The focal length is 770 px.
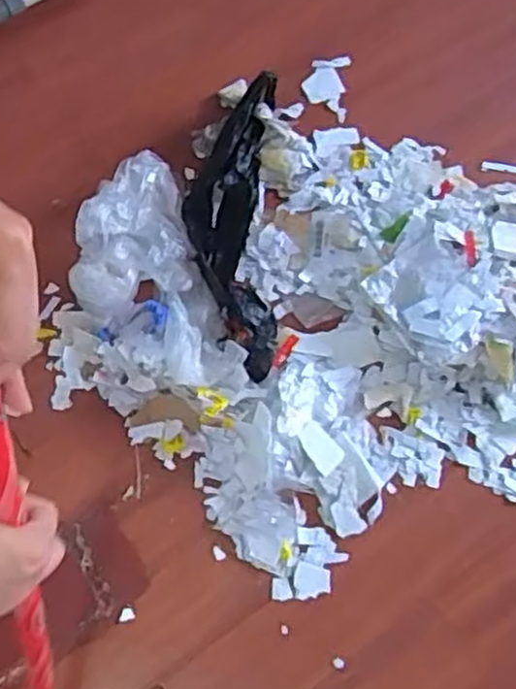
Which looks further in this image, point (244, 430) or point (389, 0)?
point (389, 0)

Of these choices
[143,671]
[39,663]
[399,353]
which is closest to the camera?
[39,663]

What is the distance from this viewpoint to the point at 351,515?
4.036ft

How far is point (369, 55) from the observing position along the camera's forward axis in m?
1.606

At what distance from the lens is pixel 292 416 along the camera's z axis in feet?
4.074

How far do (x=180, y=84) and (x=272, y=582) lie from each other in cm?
90.3

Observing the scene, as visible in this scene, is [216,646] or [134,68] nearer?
[216,646]

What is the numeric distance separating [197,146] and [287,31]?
36.9 cm

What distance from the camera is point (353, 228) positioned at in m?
1.371

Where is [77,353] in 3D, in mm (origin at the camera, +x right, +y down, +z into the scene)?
(-302, 14, 1255)

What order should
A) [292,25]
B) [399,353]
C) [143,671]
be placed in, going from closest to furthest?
[143,671] < [399,353] < [292,25]

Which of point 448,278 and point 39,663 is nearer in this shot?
point 39,663

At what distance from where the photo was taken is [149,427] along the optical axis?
123.4 cm

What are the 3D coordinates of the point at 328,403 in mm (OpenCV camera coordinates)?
(108, 91, 1274)

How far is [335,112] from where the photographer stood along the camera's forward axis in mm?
1460

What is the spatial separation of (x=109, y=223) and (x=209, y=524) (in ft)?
1.651

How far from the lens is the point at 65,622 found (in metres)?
1.143

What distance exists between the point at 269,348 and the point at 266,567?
0.336 metres

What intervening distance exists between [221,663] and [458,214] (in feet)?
2.720

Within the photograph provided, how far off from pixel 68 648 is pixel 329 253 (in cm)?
75.7

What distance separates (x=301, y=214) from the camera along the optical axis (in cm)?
138.2

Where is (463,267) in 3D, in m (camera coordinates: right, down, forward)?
(0.340, -0.134, 1.341)

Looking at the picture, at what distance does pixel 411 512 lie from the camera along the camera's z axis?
4.098 feet
